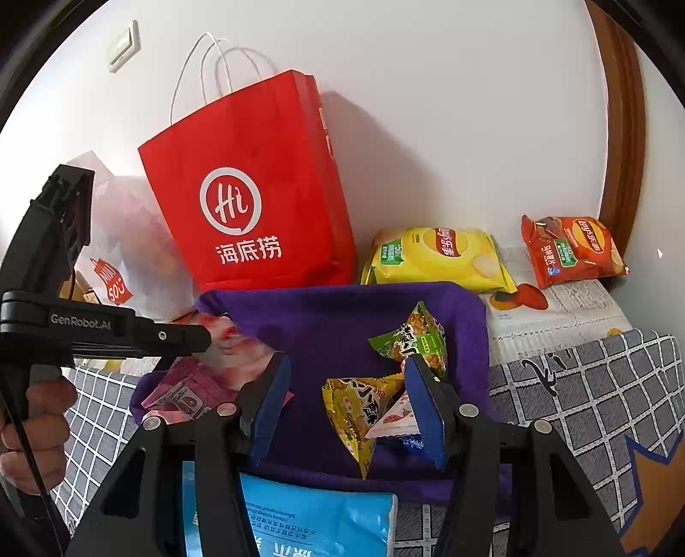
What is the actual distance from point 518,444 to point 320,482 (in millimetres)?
125

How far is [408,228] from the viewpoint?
1.182ft

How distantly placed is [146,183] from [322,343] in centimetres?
42.5

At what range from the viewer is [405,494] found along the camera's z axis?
0.398ft

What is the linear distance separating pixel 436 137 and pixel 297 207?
0.680 ft

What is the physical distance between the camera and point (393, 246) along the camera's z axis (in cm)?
32.3

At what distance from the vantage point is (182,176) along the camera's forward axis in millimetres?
244

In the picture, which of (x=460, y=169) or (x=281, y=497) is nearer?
(x=281, y=497)

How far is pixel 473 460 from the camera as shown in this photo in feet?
0.17

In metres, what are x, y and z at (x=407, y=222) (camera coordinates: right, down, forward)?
(0.087, -0.102, 0.372)

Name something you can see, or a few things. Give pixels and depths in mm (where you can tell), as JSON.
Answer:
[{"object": "blue pack", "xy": [317, 519]}, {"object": "purple cloth", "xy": [343, 317], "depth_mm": 299}, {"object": "red chips", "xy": [574, 249]}, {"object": "tall red bag", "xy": [253, 193], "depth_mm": 255}, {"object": "green pack", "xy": [411, 339], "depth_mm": 206}, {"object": "yellow chips", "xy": [441, 257], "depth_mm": 301}]

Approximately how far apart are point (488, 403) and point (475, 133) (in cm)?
32.3

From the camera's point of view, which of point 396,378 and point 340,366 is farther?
point 340,366

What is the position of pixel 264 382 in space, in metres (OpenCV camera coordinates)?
(-0.032, 0.034, 0.092)

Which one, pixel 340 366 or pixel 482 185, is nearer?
pixel 340 366

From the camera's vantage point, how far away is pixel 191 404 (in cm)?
15.3

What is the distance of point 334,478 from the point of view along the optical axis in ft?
0.45

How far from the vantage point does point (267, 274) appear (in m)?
0.32
